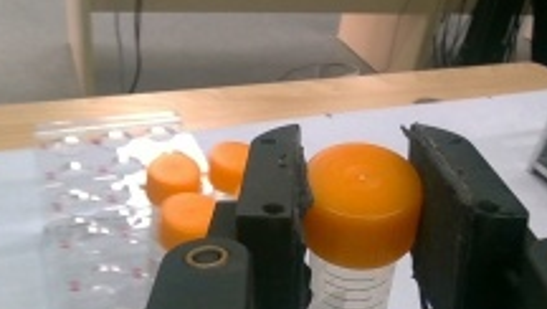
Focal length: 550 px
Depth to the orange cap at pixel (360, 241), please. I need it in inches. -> Looking through the camera, the orange cap at pixel (360, 241) is about 3.8 in away.
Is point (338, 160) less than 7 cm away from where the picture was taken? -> no
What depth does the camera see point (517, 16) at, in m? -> Point (517, 16) sits 1.528 m from the camera.
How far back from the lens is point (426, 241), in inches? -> Seen from the camera, point (426, 241) lies at a depth of 3.8 in.
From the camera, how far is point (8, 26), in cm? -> The depth of point (8, 26) is 213.5 cm.
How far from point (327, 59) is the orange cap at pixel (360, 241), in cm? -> From the orange cap at pixel (360, 241) to point (327, 59) it is 220.4 cm.
